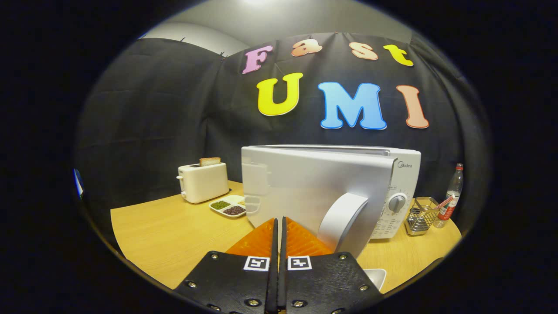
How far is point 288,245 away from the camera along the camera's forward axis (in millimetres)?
91

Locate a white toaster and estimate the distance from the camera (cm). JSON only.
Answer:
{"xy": [203, 182], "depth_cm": 49.8}

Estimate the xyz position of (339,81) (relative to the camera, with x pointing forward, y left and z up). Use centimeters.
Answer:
(60.6, -30.1, 50.1)

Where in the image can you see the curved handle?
(342, 220)

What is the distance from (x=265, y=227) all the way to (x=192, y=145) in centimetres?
100.0

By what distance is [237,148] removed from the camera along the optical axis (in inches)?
33.82

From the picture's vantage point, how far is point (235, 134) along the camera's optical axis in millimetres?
862

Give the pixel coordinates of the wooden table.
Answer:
(165,235)

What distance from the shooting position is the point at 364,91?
562 millimetres

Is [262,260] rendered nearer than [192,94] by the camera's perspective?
Yes

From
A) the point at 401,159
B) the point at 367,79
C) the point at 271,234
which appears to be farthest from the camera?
the point at 367,79

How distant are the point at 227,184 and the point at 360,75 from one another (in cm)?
95.0

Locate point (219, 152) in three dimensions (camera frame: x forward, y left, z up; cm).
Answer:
(91.6, 44.7, 7.8)

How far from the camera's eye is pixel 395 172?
196 mm

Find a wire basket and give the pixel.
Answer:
(421, 216)

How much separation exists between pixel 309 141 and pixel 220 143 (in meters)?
0.601

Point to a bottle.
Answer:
(446, 213)

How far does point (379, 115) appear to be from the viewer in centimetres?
54.8

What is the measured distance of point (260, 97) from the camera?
0.785 meters

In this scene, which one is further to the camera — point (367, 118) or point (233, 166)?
point (233, 166)

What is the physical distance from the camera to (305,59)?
0.667 meters

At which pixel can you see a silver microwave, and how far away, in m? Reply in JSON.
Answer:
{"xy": [405, 174], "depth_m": 0.188}

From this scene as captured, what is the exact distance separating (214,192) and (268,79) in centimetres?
80.7
